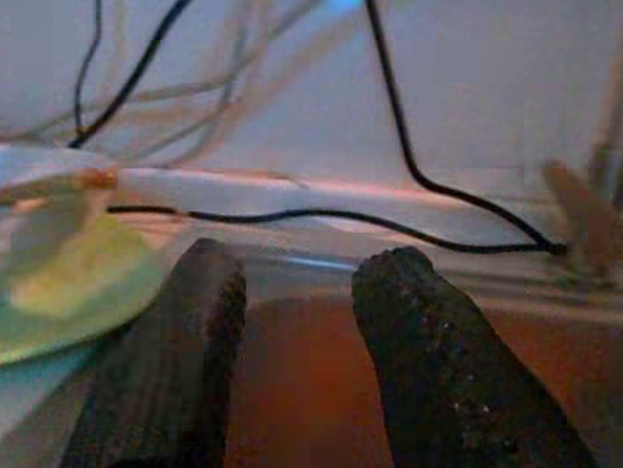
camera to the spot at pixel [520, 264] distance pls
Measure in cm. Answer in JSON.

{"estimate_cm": 40.0}

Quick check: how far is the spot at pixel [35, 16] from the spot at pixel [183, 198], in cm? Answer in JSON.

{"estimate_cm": 19.0}

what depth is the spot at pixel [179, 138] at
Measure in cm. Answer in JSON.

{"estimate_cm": 43.9}

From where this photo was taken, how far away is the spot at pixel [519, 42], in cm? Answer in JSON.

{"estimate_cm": 38.7}

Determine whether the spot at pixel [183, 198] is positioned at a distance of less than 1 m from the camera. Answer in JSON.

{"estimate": true}

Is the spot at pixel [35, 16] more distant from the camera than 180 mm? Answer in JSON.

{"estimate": true}

